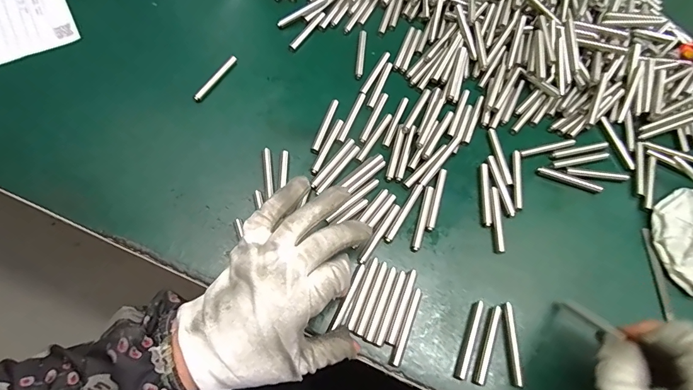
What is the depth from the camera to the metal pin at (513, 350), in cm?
27.7
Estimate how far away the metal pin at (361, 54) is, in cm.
37.5
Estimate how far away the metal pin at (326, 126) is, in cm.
34.1
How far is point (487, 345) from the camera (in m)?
0.28
